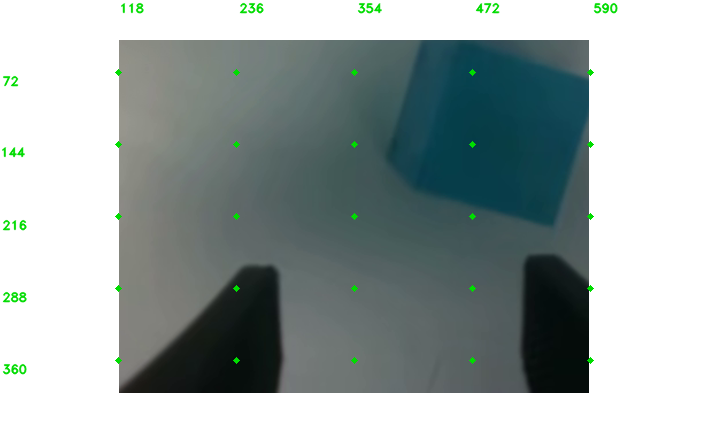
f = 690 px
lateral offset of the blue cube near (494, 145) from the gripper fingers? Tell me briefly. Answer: 1.1 inches right or so.
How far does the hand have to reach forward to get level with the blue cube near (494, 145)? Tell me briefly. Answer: That'd be 2.4 inches.
